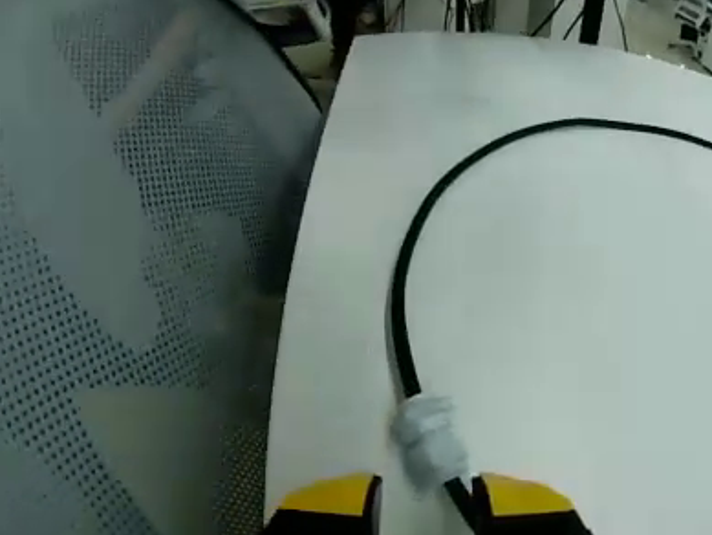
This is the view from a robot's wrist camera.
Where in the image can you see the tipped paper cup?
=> Not in this picture.
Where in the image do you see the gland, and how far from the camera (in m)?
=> (431, 438), 0.127 meters
